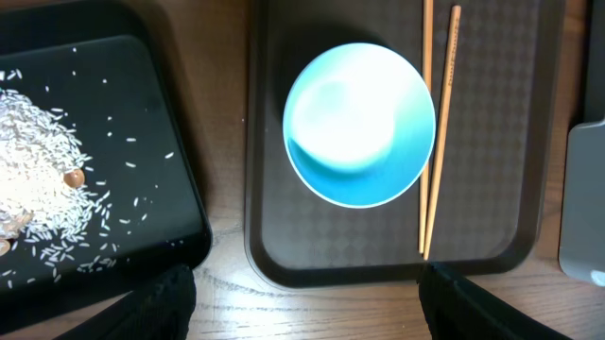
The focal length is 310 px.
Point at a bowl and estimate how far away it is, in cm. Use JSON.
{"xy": [360, 111], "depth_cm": 26.9}
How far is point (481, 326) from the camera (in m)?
0.064
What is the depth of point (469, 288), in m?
0.073
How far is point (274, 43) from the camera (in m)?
0.251
